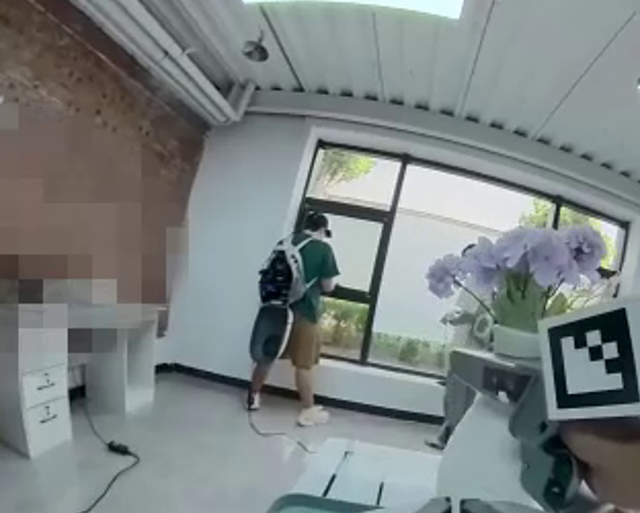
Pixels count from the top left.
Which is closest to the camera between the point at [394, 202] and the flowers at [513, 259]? the flowers at [513, 259]
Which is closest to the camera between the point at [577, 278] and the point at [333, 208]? the point at [577, 278]
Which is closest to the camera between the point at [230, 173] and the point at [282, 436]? the point at [282, 436]
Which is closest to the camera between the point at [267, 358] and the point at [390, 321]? the point at [267, 358]
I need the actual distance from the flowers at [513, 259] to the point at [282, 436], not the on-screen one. approximately 2.31 meters
